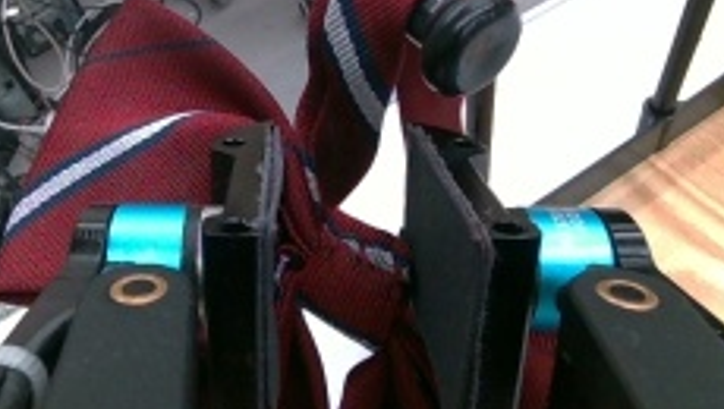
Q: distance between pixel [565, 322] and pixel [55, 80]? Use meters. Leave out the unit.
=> 1.456
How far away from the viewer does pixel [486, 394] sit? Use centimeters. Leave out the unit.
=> 8.3
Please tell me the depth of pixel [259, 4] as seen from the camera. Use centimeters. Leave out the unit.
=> 146.7
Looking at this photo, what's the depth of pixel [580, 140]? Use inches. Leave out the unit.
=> 12.7
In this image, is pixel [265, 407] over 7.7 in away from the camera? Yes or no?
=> no
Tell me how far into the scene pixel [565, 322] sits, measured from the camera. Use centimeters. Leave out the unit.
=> 7.5
